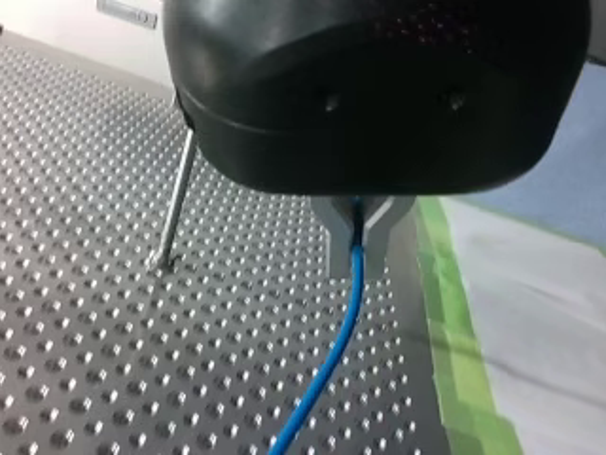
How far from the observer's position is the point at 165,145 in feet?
1.872

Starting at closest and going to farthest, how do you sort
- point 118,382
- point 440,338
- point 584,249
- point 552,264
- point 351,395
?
point 118,382 < point 351,395 < point 440,338 < point 552,264 < point 584,249

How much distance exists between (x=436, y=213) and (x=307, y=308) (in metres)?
0.315

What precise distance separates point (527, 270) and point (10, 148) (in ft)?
1.681

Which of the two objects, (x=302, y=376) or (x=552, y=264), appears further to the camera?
(x=552, y=264)

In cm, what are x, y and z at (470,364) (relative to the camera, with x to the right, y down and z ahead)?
(11.8, 9.7, 40.1)

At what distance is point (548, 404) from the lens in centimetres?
39.8

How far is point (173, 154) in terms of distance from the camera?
0.554 metres

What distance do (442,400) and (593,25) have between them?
1.111 meters

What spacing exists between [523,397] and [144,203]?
0.312 m

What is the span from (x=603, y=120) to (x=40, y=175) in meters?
0.966

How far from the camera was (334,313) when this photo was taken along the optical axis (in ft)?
1.313

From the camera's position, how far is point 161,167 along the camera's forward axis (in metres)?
0.519

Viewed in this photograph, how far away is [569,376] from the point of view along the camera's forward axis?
45.2 centimetres

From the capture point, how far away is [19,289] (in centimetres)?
31.8

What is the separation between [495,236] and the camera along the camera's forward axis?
0.667 m

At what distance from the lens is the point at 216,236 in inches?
17.41

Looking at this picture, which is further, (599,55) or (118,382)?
(599,55)

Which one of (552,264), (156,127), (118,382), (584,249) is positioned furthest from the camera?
(584,249)

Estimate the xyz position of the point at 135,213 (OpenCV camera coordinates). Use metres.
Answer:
(-0.125, -0.011, 0.433)

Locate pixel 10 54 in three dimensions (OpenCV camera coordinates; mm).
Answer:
(-324, -191, 649)

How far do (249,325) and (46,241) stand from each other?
138 millimetres

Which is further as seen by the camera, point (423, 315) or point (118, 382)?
point (423, 315)
